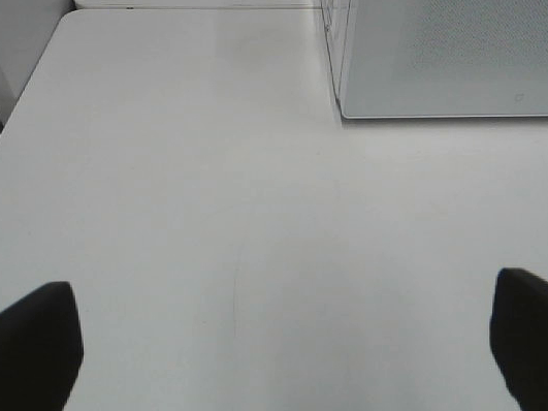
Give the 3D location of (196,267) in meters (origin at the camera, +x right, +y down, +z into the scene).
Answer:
(-0.064, 0.052, 0.428)

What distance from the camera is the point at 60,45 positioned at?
63.8cm

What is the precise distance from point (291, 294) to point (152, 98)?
0.954 feet

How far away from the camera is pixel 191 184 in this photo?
19.19 inches

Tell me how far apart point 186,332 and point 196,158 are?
0.608 ft

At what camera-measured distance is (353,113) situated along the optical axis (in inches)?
20.61

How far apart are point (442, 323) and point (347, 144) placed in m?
0.206

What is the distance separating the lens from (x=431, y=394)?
362 millimetres

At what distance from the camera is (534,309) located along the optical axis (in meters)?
0.103

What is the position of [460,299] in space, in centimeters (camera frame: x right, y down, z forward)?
(14.8, 7.4, 40.8)

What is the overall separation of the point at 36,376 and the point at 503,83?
1.647 ft

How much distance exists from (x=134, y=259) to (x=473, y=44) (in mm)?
357

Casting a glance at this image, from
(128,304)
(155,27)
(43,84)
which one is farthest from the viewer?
(155,27)

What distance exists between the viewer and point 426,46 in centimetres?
46.0

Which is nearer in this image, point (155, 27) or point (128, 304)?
point (128, 304)

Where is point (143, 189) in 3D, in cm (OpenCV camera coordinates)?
(-12.3, -1.5, 48.4)

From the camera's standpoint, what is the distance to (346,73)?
0.491 m

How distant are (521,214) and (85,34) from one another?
55.5 cm

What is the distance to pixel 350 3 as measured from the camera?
440 mm

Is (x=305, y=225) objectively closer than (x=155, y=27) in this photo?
Yes

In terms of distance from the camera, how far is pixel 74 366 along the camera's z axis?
0.120m

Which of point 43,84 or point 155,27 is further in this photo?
point 155,27

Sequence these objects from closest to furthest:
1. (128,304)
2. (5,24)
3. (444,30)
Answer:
(128,304) < (444,30) < (5,24)
